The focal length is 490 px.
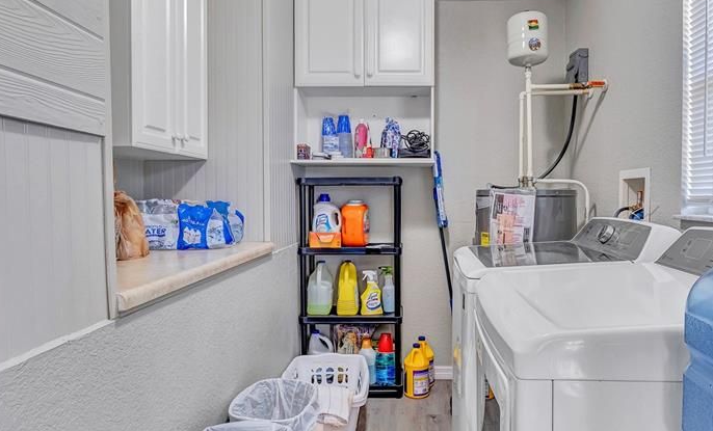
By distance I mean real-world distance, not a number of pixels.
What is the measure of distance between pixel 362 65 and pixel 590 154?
1.29 metres

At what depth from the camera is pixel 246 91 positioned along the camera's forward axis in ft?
7.74

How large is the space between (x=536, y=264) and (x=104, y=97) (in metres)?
1.11

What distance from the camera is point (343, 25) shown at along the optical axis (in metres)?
2.73

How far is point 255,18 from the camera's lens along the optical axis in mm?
2352

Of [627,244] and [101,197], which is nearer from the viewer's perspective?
[101,197]

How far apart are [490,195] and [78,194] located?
5.63ft

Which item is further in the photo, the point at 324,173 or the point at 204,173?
the point at 324,173

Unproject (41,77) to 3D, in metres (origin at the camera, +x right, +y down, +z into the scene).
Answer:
(-0.52, -0.23, 0.89)

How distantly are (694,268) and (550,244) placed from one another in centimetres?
72

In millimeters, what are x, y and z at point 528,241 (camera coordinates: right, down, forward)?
(701, 106, 1923)

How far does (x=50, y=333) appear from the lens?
900 millimetres

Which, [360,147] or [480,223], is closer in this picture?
[480,223]

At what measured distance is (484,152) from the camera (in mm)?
2915

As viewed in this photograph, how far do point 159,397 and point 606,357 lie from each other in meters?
1.08

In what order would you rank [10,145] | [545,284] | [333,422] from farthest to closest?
[333,422], [545,284], [10,145]

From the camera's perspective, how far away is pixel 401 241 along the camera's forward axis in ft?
9.90

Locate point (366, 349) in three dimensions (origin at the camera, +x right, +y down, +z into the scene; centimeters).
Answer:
(7, 77, 277)

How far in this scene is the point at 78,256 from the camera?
3.24ft

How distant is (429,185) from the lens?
2.99m

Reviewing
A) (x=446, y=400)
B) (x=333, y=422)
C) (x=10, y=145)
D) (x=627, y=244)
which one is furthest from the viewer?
(x=446, y=400)

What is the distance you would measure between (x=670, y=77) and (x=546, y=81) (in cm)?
130

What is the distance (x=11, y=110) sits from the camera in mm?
827
